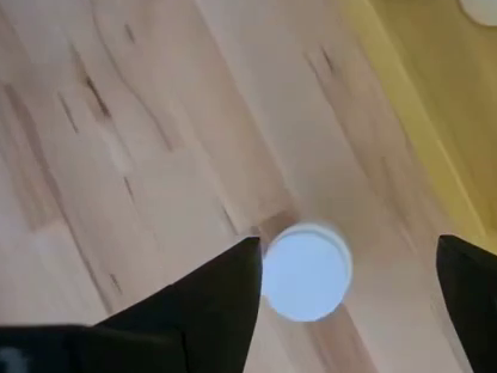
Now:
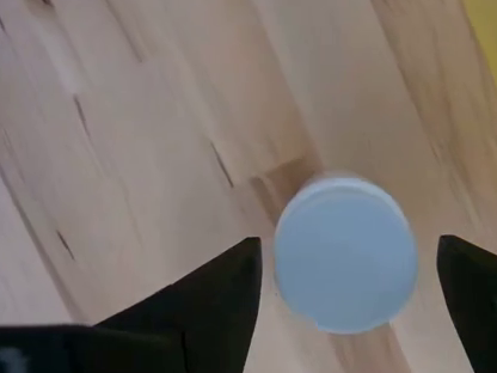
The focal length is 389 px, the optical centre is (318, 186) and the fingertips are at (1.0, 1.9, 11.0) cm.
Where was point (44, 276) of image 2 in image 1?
[100, 308]
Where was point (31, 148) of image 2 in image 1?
[93, 215]
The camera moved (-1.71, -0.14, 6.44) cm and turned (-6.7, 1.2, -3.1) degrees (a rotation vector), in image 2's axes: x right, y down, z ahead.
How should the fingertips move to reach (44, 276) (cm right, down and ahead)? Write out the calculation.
In image 1: (100, 308)
Lens distortion: small
Without the rotation = (100, 308) rotated by (6.7, -1.2, 3.1) degrees = (90, 249)
Shift in x = 90 - 44 = 46 px
Pixels from centre = 90 - 318 = -228 px
Depth = (focal length * move right - pixels from centre * move ahead) / shift = (389 * (-1.71) - (-228) * 6.44) / 46 = (-665.19 - (-1468.32)) / 46 = 803.13 / 46 = 17.5 cm
Right of the camera ~ -12.5 cm
Down from the camera ~ 4.1 cm
Offset = (right, down, depth) - fingertips = (-12.5, 4.1, 17.5) - (1.0, 1.9, 11.0) = (-13.5, 2.2, 6.5) cm
Between the fingers? no
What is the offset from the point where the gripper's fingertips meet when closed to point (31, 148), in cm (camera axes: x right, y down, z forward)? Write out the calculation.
In image 1: (93, 215)
Lens distortion: small
Without the rotation = (93, 215) rotated by (6.7, -1.2, 3.1) degrees = (82, 157)
Shift in x = 82 - 31 = 51 px
Pixels from centre = 82 - 318 = -236 px
Depth = (focal length * move right - pixels from centre * move ahead) / shift = (389 * (-1.71) - (-236) * 6.44) / 51 = (-665.19 - (-1519.84)) / 51 = 854.65 / 51 = 16.8 cm
Right of the camera ~ -12.6 cm
Down from the camera ~ -1.7 cm
Offset = (right, down, depth) - fingertips = (-12.6, -1.7, 16.8) - (1.0, 1.9, 11.0) = (-13.6, -3.6, 5.8) cm
Between the fingers? no
